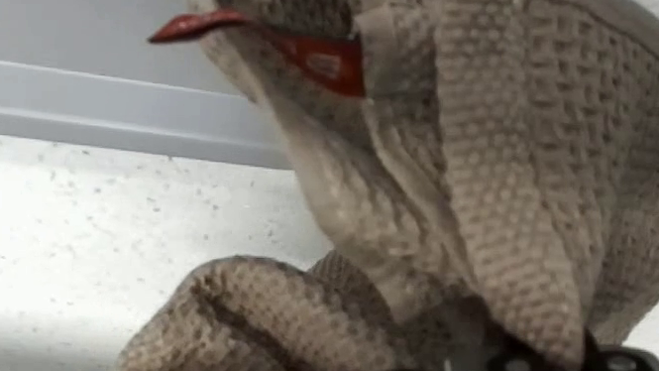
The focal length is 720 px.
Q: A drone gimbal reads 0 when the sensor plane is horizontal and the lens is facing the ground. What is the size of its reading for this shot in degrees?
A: 39
